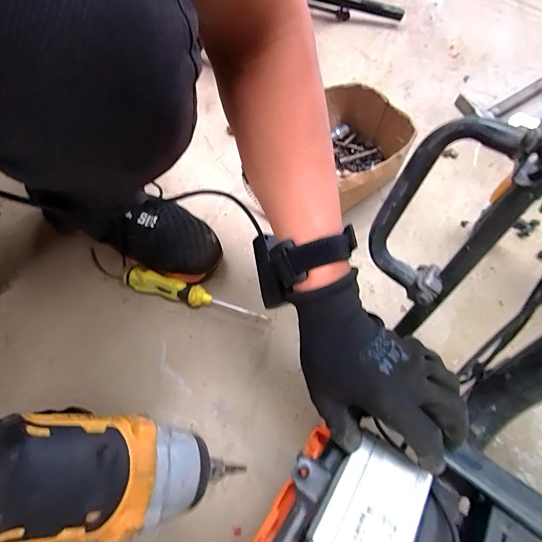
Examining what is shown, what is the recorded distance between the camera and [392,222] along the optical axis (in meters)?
0.296

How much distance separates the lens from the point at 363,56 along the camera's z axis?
74.2 cm

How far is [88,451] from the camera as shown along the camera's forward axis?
0.176 metres

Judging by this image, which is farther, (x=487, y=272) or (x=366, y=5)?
(x=366, y=5)

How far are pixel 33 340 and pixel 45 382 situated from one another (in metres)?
0.060

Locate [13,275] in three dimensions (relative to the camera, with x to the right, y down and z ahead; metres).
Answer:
(-0.353, 0.006, 0.473)

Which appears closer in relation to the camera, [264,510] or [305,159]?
[305,159]

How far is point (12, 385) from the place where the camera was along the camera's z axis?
41.9cm

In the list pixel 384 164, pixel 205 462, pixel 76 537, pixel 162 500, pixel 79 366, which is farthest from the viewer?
pixel 384 164

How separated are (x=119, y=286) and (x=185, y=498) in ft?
1.119

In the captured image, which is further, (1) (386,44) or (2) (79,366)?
(1) (386,44)

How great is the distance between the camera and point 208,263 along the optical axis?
454 millimetres

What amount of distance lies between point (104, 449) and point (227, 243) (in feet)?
1.213

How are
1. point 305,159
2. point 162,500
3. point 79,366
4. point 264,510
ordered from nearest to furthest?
point 162,500
point 305,159
point 264,510
point 79,366

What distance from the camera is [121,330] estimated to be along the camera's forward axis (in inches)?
18.20

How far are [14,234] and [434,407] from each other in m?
0.559

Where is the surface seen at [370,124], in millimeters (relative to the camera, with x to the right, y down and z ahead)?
(168, -248, 585)

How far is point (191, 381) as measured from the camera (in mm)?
440

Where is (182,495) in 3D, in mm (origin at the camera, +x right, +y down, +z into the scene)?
(-53, 134, 205)

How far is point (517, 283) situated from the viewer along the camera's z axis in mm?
514

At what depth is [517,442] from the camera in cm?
42.6

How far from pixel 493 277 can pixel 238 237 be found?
392 mm

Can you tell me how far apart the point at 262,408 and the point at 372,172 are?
350 mm
